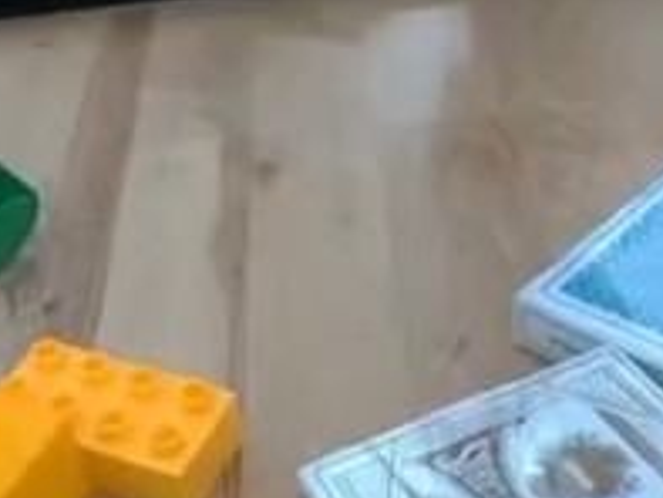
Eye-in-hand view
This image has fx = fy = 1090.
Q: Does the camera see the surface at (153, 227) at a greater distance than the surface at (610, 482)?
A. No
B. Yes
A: B.
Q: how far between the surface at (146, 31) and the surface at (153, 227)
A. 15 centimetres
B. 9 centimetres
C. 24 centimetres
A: A.
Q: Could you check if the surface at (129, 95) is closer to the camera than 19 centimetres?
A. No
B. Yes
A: A.
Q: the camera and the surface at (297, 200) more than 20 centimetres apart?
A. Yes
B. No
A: A.
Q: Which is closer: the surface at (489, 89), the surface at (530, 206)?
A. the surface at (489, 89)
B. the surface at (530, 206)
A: B.
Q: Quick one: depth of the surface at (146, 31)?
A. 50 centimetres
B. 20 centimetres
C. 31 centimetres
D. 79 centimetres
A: A.
